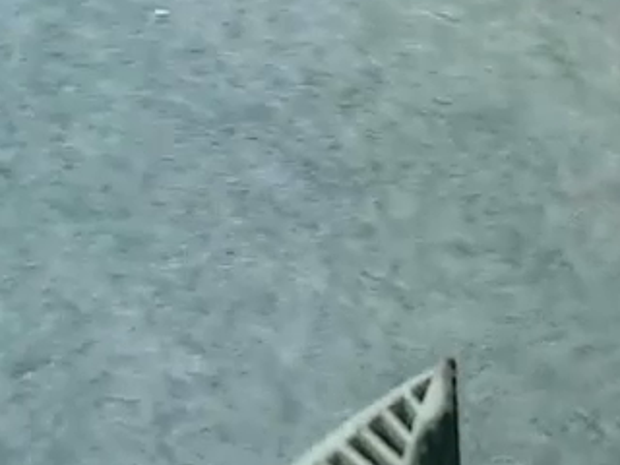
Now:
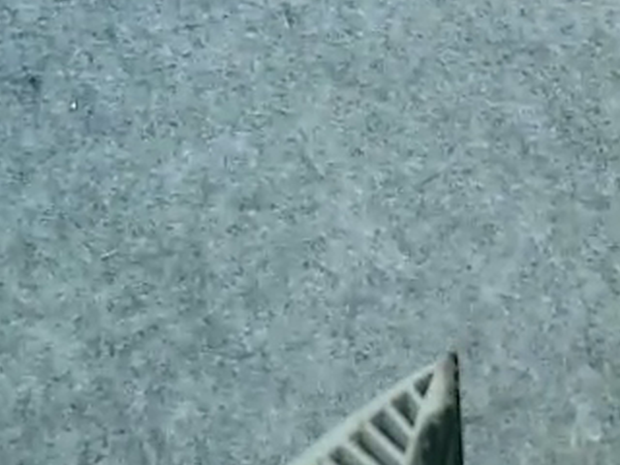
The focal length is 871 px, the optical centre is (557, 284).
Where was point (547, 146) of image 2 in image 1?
[299, 199]
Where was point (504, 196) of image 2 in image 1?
[273, 263]
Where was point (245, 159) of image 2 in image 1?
[3, 329]
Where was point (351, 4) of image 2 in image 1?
[60, 138]
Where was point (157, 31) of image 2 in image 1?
out of view
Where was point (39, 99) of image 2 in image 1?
out of view
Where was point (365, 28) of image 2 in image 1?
[81, 155]
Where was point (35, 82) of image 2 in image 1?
out of view
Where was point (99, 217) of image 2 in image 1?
out of view
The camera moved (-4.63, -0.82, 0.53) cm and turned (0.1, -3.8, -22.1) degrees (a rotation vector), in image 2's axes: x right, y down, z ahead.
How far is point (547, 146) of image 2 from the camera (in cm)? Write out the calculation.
Match in image 1: (299, 199)
Lens distortion: small
Corrected for the turn = (299, 199) rotated by (-0.1, 3.8, 22.1) degrees = (409, 123)
Parallax in x = 409 - 547 = -138 px
Pixels from centre = 409 - 557 = -148 px
Depth = (focal length * move right - pixels from centre * move ahead) / parallax = (871 * (-4.63) - (-148) * 0.53) / (-138) = (-4032.73 - (-78.44)) / (-138) = -3954.29 / (-138) = 28.7 cm
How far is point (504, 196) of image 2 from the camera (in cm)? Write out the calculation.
Match in image 1: (273, 263)
Lens distortion: small
Corrected for the turn = (273, 263) rotated by (-0.1, 3.8, 22.1) degrees = (362, 172)
Parallax in x = 362 - 504 = -142 px
Pixels from centre = 362 - 557 = -195 px
Depth = (focal length * move right - pixels from centre * move ahead) / parallax = (871 * (-4.63) - (-195) * 0.53) / (-142) = (-4032.73 - (-103.35)) / (-142) = -3929.38 / (-142) = 27.7 cm
